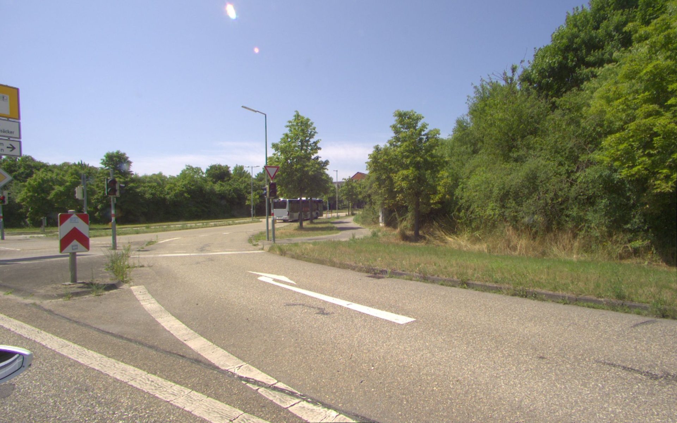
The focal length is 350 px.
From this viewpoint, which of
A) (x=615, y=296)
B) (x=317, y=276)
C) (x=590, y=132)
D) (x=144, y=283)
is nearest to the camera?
(x=615, y=296)

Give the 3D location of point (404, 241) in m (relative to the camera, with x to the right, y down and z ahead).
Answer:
(3.28, 1.16, 17.38)

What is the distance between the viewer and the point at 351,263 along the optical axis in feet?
33.4

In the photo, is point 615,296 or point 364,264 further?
point 364,264

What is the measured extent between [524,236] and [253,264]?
9.98 m

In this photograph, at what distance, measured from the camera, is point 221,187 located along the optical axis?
70.5 metres

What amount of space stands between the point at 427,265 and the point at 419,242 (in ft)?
26.3

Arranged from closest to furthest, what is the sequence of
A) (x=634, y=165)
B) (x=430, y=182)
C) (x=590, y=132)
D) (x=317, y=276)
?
(x=317, y=276) < (x=634, y=165) < (x=590, y=132) < (x=430, y=182)

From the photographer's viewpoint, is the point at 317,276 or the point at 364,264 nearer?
the point at 317,276

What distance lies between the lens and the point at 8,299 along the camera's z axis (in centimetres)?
626

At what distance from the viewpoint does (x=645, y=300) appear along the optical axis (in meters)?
5.47

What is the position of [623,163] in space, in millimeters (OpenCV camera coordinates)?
(8066, -1502, 9809)

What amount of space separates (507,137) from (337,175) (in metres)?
38.4

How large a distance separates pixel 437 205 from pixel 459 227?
1.52 meters

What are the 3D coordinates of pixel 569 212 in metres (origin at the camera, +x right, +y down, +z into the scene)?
(9.49, -0.24, 14.23)

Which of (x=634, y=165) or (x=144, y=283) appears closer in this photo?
(x=144, y=283)

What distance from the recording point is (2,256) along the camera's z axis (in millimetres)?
13005

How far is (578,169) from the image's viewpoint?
1310cm

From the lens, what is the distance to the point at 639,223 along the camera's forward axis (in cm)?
1070

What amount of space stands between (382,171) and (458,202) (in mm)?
4417

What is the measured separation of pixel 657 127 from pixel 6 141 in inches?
859

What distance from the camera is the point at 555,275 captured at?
745 cm

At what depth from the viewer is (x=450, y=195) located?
16.8m
